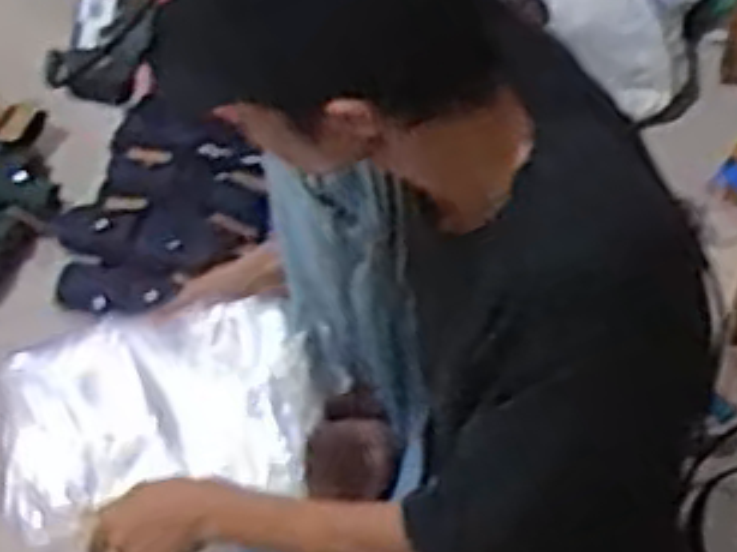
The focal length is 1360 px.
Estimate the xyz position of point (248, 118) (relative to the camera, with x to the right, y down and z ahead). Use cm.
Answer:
(-7.7, -10.1, 87.2)

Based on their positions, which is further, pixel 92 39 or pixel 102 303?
pixel 102 303

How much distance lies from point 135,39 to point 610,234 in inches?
16.33

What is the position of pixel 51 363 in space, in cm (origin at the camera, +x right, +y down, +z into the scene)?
(-28.5, 7.9, 121.5)

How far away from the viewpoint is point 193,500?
3.611 feet

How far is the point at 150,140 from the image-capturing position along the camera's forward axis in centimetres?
147.4

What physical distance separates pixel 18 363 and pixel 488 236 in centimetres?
45.4

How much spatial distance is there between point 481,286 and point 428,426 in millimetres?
181

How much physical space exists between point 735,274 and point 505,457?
74.2 centimetres

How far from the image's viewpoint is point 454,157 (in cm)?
92.1

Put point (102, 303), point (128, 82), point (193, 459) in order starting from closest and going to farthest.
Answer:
point (128, 82) < point (193, 459) < point (102, 303)

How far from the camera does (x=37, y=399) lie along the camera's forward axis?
1200 millimetres

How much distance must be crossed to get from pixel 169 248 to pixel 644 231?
1.941 ft

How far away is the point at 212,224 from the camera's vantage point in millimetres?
1485

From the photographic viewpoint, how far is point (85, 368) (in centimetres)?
120.0

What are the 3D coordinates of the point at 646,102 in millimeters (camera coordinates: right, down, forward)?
(355, -222, 1741)

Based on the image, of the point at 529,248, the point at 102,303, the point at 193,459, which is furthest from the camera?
the point at 102,303

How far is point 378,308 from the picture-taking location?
119.6cm

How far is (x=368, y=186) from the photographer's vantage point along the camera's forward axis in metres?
1.09

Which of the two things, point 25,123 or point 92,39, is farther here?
point 25,123

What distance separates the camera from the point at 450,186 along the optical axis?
952 mm

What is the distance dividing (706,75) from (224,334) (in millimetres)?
953

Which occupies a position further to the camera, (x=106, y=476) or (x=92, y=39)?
(x=106, y=476)
